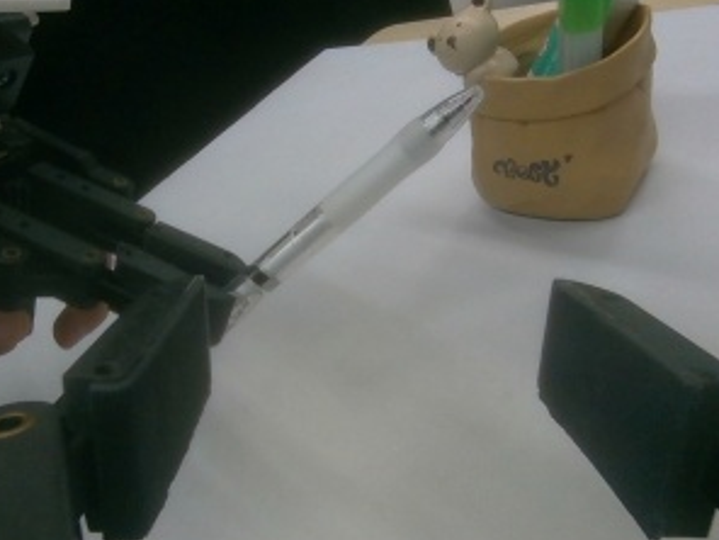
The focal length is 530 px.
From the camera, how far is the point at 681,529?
7.4cm

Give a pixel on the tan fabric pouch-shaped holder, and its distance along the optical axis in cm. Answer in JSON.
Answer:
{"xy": [564, 117], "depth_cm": 22.0}

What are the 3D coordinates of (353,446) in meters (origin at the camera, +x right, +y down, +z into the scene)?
(-0.003, 0.071, 0.212)

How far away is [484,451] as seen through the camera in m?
0.191

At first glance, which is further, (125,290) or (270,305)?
(270,305)

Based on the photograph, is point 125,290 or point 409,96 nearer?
point 125,290

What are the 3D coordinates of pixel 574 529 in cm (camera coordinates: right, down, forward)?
(6.5, 7.8, 16.2)

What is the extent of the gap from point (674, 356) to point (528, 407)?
0.131 m

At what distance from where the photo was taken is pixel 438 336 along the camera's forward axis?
0.780 feet

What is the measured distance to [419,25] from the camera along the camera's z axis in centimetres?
61.8

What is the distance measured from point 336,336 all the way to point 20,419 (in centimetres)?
20.3

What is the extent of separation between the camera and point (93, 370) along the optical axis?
0.216 ft

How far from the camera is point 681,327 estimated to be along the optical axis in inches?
7.82

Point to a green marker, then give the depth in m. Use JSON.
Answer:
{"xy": [579, 25], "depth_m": 0.201}

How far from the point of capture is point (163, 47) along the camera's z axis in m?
0.884

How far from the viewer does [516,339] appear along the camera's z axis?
0.222 metres

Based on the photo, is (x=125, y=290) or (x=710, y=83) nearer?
(x=125, y=290)

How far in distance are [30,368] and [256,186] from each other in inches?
8.32

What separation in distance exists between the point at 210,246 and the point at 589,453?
0.462ft
